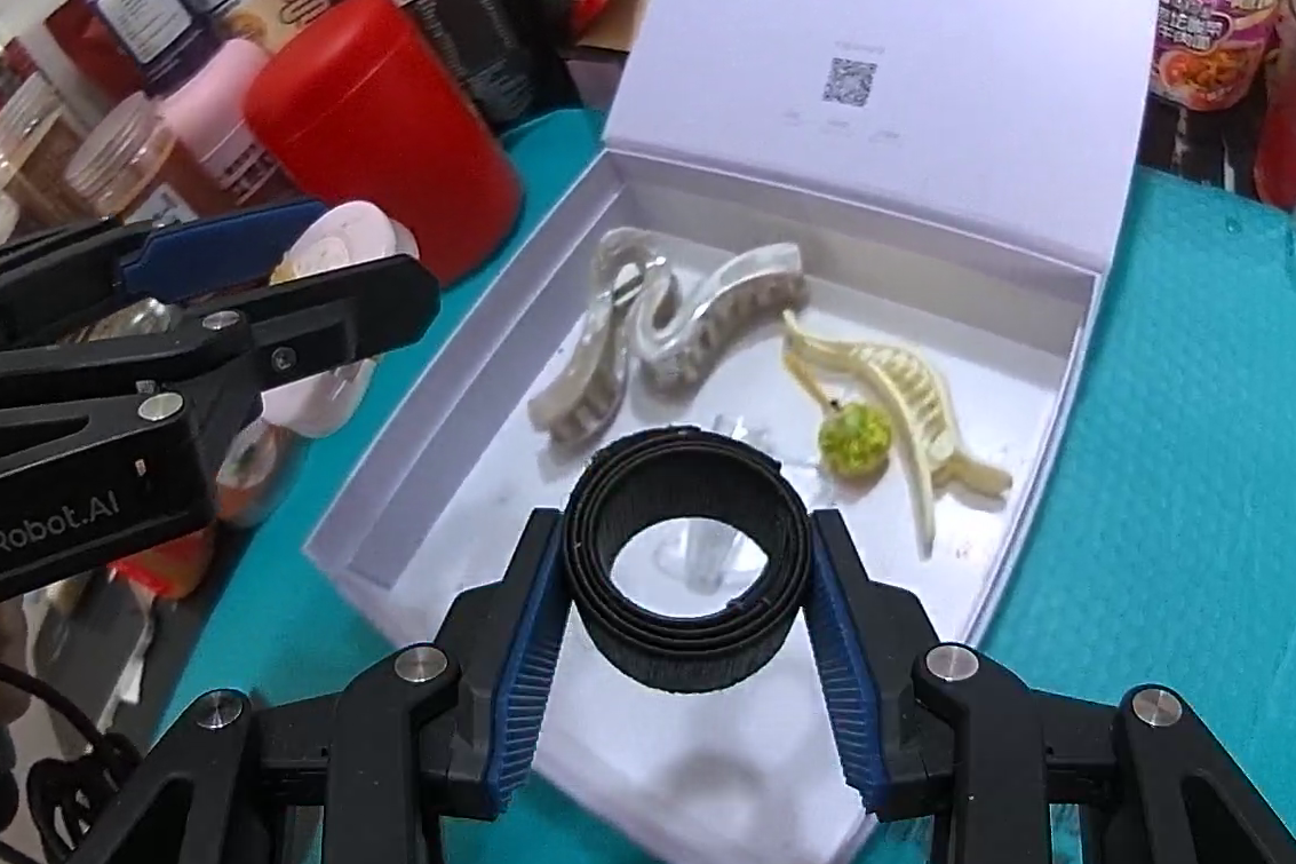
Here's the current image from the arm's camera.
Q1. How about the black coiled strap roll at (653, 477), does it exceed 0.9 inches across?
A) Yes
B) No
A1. A

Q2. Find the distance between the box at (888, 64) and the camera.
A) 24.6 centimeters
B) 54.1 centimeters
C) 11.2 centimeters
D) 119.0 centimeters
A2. A

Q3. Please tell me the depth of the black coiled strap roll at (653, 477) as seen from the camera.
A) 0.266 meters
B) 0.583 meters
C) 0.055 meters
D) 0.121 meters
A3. D

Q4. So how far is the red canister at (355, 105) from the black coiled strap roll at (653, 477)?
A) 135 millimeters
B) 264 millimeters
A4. B

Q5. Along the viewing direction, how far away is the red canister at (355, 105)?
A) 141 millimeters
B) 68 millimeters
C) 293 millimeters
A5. C

